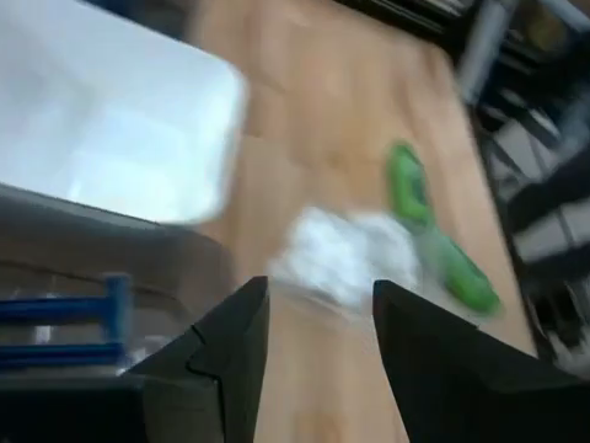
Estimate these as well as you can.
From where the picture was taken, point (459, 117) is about 550 mm away.
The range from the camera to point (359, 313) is 336 mm.
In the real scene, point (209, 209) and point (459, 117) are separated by 446 mm, point to point.
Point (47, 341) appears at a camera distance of 227 mm.
